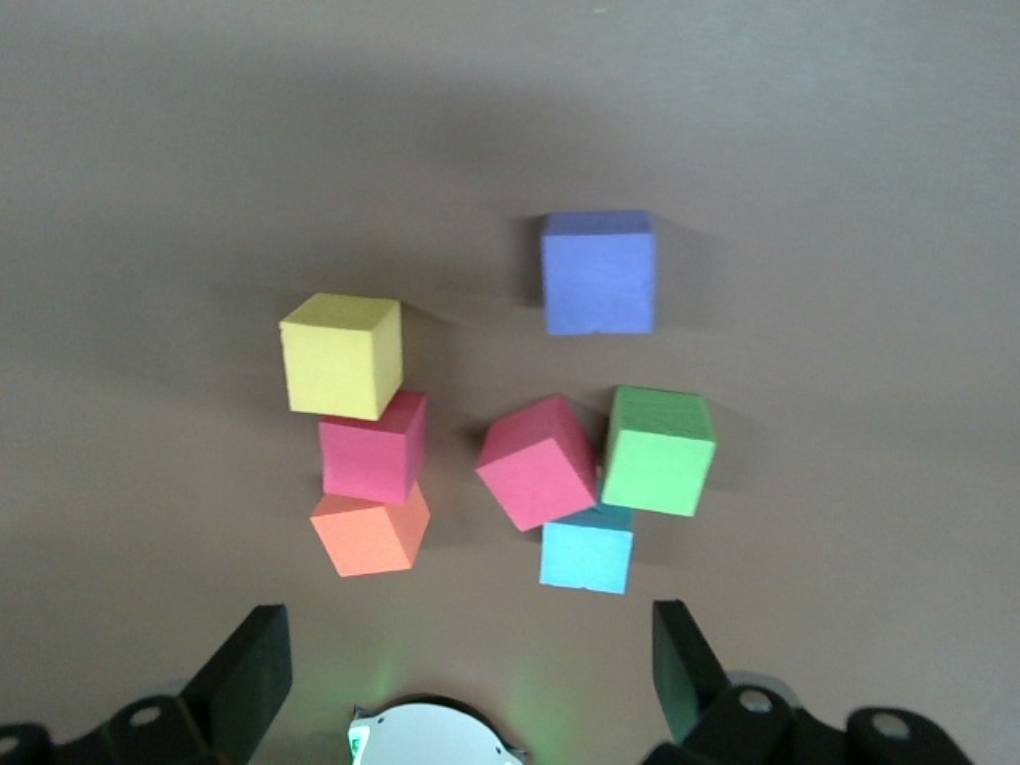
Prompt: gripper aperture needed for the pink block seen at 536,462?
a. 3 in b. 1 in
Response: a

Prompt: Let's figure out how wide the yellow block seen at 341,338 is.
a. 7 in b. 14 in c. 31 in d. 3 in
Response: d

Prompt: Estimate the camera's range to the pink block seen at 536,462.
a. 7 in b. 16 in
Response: b

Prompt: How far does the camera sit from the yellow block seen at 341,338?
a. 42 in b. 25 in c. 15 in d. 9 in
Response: c

